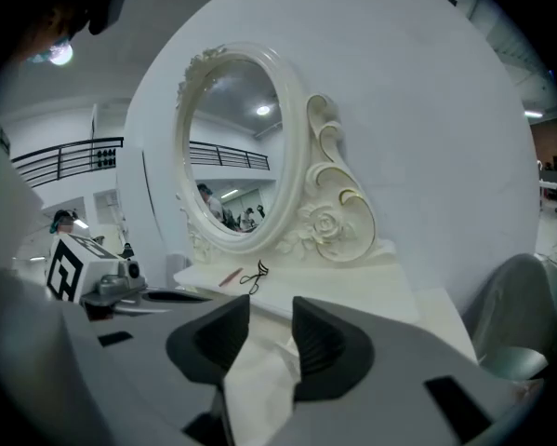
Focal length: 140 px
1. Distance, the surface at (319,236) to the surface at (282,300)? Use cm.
13.1 cm
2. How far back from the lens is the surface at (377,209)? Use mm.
232 mm
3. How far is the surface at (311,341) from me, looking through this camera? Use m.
0.076 m
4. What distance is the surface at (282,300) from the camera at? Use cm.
22.2 cm
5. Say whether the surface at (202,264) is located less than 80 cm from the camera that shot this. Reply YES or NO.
YES
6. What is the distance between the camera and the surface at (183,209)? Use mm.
500 mm
